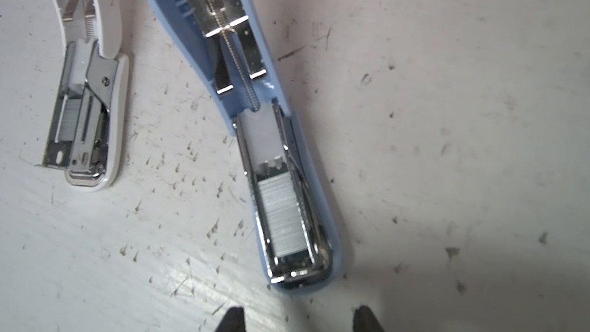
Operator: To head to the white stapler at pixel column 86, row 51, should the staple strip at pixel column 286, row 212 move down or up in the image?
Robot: up
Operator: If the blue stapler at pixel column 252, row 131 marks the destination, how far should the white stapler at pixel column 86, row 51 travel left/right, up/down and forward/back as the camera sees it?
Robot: 7.5 cm right; 3.2 cm down; 2.7 cm back
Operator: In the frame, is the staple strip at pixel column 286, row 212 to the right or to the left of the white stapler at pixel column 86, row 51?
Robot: right
